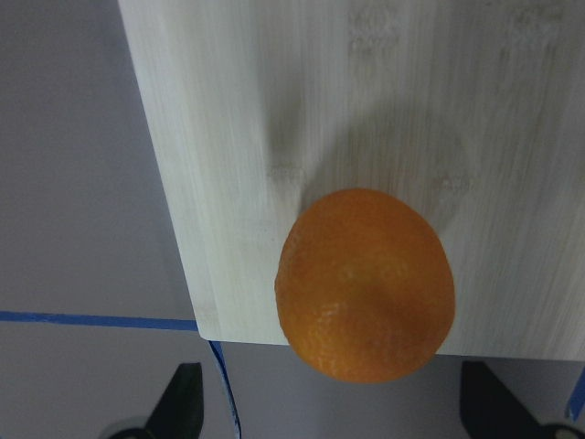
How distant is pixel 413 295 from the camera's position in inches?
5.79

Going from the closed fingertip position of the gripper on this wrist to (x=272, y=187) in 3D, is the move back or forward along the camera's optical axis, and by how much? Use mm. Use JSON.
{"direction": "forward", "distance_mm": 43}

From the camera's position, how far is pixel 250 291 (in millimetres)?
241

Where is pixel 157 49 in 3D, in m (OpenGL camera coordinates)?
(-0.057, 0.072, -0.177)

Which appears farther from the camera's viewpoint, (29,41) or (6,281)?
(6,281)

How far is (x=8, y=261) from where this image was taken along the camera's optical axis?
0.876ft

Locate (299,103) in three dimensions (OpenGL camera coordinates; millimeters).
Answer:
(2, 50, -180)

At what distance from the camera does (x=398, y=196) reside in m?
0.197

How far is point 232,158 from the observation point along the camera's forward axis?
0.650 feet

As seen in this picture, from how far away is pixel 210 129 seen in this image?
192mm

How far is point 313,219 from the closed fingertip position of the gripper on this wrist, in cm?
6.0

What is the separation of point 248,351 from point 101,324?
0.104m

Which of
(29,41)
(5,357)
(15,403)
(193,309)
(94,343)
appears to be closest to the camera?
(29,41)

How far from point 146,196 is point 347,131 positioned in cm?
11.4

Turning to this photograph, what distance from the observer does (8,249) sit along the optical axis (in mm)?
261

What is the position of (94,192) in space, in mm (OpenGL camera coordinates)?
(-109, 16, -230)

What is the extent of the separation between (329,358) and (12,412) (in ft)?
1.179

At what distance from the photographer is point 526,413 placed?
11.1cm

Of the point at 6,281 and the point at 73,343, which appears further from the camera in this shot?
the point at 73,343

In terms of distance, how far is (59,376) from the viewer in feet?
1.092

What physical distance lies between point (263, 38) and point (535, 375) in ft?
0.822

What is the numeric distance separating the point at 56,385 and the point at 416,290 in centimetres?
32.2

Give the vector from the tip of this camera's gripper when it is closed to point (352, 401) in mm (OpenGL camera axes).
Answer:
(28, -69, -137)

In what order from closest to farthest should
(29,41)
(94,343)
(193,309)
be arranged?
(29,41) < (193,309) < (94,343)

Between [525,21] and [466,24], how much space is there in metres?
0.020

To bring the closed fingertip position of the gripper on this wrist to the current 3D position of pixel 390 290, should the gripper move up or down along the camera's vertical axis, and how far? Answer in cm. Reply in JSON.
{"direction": "up", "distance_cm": 3.4}

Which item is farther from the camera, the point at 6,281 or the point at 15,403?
the point at 15,403
